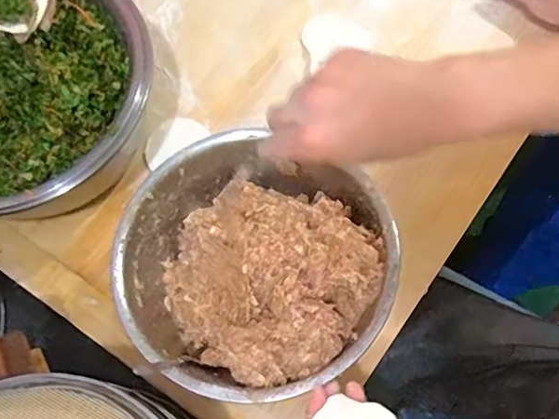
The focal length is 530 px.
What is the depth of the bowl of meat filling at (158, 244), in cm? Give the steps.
Opposite edges: (111, 265), (400, 265)
True size ≈ 29.1 cm
Size in the image = 400 - 111 = 289 px
Depth = focal length × true size / size in the image = 530 × 29.1 / 289 = 53.4 cm
